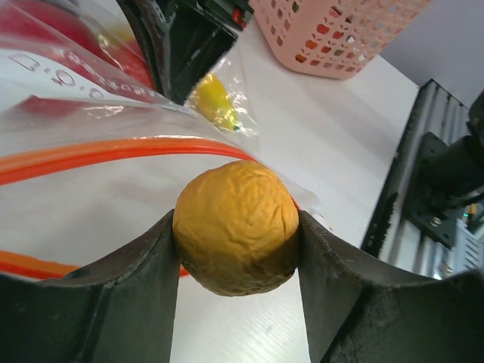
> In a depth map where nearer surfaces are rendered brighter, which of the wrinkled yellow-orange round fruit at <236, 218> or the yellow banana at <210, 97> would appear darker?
the yellow banana
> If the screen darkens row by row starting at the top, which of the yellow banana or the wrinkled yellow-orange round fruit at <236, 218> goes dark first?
the yellow banana
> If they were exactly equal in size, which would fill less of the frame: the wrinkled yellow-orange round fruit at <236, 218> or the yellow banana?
the yellow banana
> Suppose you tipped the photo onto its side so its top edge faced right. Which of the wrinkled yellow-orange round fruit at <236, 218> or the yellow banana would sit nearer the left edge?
the wrinkled yellow-orange round fruit
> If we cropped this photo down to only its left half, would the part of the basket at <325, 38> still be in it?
no
